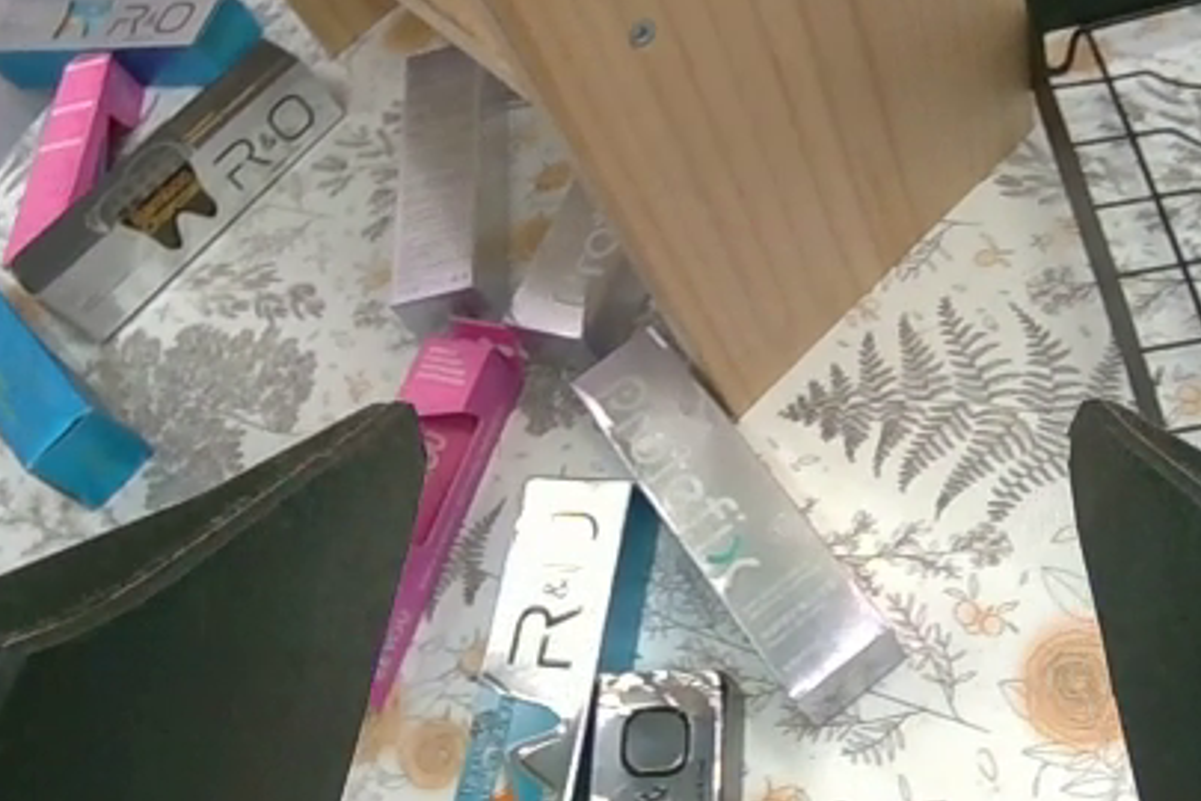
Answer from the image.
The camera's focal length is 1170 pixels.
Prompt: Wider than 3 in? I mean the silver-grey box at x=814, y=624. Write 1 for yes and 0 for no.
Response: 0

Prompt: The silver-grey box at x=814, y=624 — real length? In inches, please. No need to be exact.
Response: Around 7 in

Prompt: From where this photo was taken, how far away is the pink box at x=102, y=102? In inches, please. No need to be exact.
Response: Around 28 in

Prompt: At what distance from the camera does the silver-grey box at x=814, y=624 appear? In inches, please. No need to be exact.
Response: Around 16 in

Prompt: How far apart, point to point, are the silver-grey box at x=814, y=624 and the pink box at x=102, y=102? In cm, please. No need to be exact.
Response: Around 56 cm

